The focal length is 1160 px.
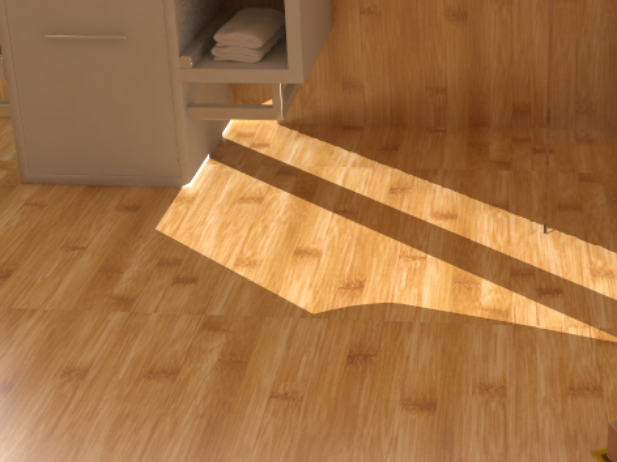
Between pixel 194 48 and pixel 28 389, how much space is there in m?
1.11

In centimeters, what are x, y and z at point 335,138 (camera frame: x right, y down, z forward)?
(8, -28, 347)

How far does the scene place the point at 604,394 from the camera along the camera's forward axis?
87.0 inches

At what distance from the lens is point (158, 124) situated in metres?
3.13

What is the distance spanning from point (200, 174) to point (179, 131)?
191 millimetres

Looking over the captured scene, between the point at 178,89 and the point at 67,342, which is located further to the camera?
the point at 178,89

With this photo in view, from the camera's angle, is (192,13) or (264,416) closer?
(264,416)

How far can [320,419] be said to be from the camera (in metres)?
2.20

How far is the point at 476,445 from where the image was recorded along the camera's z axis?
82.5 inches

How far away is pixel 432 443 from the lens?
6.92ft

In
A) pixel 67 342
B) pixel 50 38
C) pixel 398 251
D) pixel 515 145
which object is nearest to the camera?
pixel 67 342

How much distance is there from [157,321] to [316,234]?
0.52 meters

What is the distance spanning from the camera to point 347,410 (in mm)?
2217

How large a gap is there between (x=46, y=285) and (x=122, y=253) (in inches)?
8.2

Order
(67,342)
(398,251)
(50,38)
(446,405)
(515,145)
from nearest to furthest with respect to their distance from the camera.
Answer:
1. (446,405)
2. (67,342)
3. (398,251)
4. (50,38)
5. (515,145)

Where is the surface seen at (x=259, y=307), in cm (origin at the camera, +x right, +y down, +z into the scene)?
(-11, 17, 259)

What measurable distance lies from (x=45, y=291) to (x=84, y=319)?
174 millimetres

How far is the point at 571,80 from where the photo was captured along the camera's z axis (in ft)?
8.71

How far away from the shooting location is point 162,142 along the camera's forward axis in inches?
124

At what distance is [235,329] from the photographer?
8.22 ft

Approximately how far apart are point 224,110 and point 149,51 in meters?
0.25

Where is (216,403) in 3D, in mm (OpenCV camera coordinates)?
(-173, 327, 2263)

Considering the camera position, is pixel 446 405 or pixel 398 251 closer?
pixel 446 405
